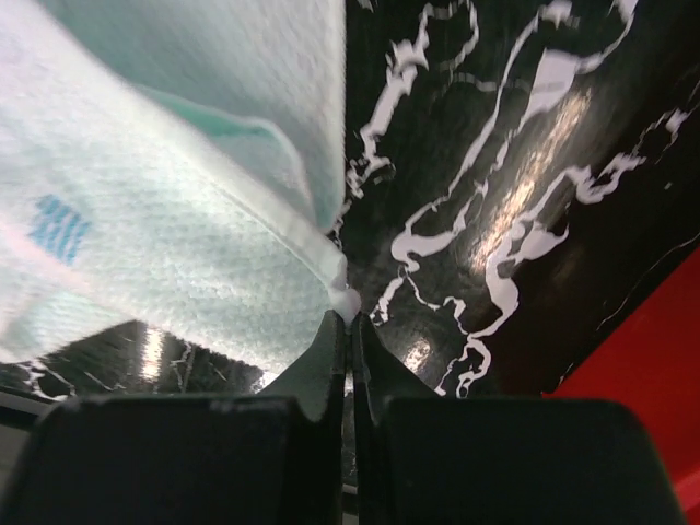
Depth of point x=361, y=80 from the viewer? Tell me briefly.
Maybe 0.142 meters.
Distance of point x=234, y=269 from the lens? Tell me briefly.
0.147 meters or so.
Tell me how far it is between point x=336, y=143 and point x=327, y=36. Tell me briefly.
roughly 0.034 meters
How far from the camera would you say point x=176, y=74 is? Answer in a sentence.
It's roughly 0.136 meters from the lens.
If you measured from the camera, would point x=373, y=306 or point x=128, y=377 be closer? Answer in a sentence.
I'd say point x=373, y=306.
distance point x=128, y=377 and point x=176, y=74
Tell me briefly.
0.173 meters or so.
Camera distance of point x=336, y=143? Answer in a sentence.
Point x=336, y=143 sits about 0.150 meters away.
